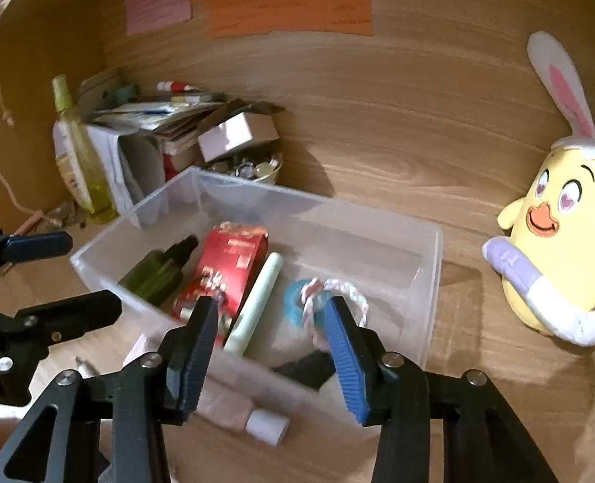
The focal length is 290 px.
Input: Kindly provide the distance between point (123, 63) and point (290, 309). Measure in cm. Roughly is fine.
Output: 49 centimeters.
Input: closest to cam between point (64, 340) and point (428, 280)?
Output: Point (64, 340).
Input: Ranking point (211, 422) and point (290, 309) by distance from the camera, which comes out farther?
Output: Point (290, 309).
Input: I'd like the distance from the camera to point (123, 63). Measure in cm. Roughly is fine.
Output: 37 centimeters.
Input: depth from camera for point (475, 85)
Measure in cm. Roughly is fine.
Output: 23 centimeters.
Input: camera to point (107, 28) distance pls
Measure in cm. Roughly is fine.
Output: 33 centimeters.
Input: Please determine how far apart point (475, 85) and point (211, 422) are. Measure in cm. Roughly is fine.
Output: 38 centimeters.
